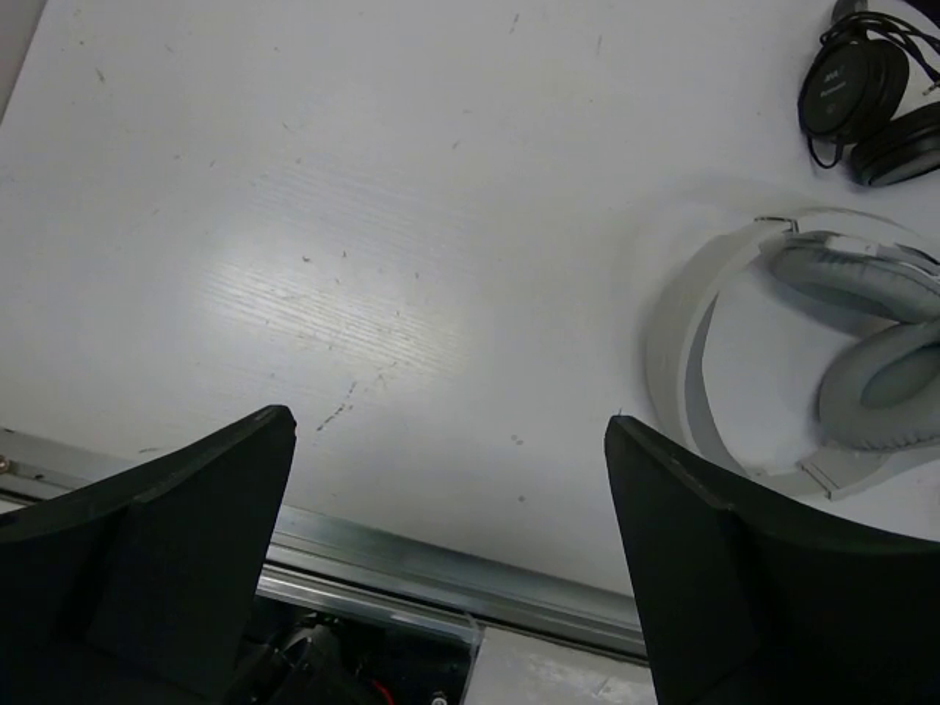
Say the headphones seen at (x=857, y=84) is blown leftward. Does it drift toward the middle or the edge of the image? Format: JSON
Answer: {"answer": "the middle"}
Counting pixel rows from the top of the image, which of the headphones or the grey ear cup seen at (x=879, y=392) has the higher row index? Format: JSON
Answer: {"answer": "the grey ear cup"}
